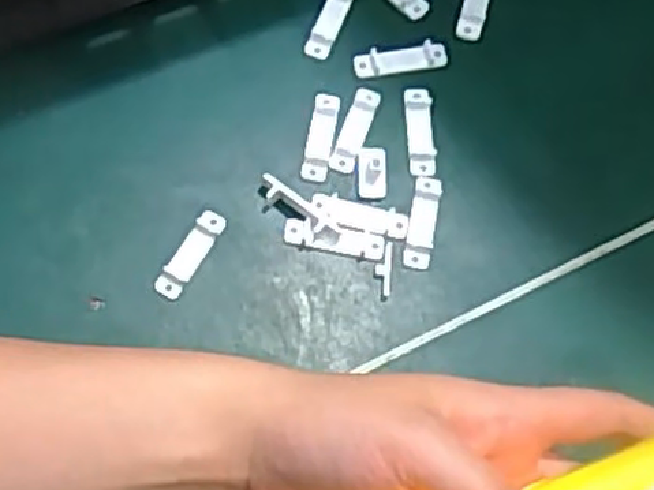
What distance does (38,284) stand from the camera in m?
0.328

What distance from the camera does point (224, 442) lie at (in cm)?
27.5

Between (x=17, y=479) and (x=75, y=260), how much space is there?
95 mm

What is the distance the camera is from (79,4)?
0.365m

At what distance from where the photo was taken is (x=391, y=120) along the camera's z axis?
14.66 inches

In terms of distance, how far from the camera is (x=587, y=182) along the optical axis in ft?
1.240

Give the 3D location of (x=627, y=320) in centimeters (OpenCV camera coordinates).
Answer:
(10.9, 2.9, 36.2)

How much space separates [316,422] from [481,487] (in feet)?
0.156

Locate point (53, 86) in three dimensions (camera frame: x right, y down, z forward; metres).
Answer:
(-0.108, -0.062, 0.359)

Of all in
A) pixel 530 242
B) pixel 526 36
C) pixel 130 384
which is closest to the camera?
pixel 130 384

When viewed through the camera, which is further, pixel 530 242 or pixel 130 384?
pixel 530 242

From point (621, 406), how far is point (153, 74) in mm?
209

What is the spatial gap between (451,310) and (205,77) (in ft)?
0.431

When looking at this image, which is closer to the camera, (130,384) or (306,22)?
(130,384)

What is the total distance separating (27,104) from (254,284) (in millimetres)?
114

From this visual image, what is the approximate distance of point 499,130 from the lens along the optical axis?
0.381 metres

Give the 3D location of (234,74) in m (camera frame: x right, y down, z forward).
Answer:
(-0.038, -0.067, 0.371)

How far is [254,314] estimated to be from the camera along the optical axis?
1.114 ft

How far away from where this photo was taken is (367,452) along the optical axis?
0.840ft

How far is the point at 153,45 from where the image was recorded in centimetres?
37.0

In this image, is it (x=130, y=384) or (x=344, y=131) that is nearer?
(x=130, y=384)

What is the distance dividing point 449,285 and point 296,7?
0.421 ft

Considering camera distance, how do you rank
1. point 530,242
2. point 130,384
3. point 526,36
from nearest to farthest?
1. point 130,384
2. point 530,242
3. point 526,36
